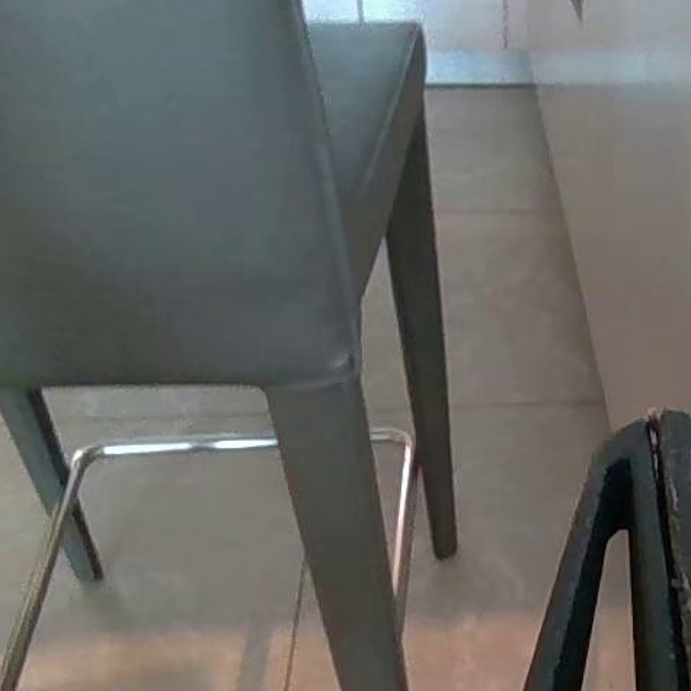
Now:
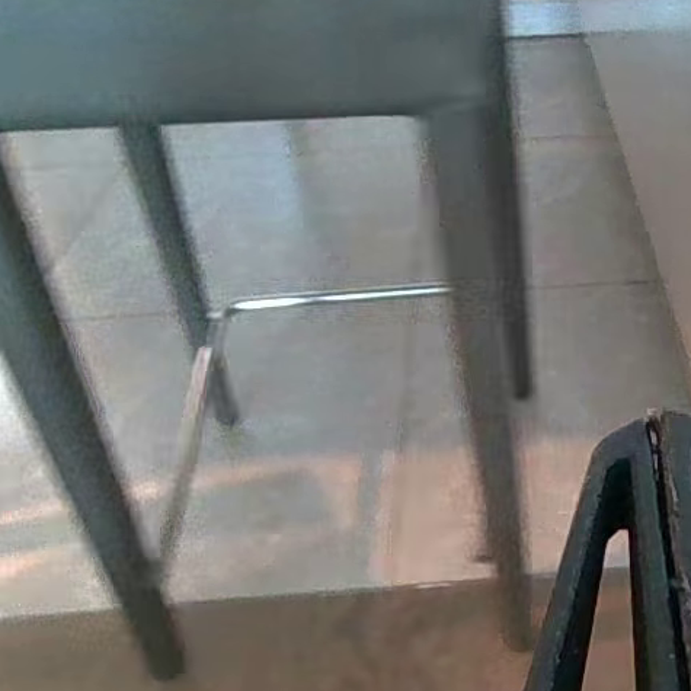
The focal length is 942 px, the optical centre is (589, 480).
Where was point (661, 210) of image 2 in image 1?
[609, 341]
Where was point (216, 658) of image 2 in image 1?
out of view
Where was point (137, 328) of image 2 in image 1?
out of view
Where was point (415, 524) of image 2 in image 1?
out of view
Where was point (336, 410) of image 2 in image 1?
[222, 567]
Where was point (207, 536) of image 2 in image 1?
out of view
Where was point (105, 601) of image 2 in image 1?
out of view
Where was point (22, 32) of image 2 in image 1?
out of view
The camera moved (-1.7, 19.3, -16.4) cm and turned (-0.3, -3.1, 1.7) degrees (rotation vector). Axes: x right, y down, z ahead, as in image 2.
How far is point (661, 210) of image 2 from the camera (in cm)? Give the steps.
In image 1: (609, 341)
Lens distortion: small
Without the rotation = (609, 341) rotated by (0.3, 3.1, -1.7) degrees = (656, 334)
Shift in y = 334 − 210 = 124 px
Pixels from centre = 334 − 480 = -146 px
Depth = (focal length × move down − pixels from centre × move ahead) / shift = (942 × 19.3 − (-146) × (-16.4)) / 124 = (18180.6 − 2394.4) / 124 = 15786.2 / 124 = 127.3 cm
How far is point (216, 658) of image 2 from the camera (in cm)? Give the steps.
In image 1: out of view, so can't triangulate
Depth by eye ≈ 92.5 cm
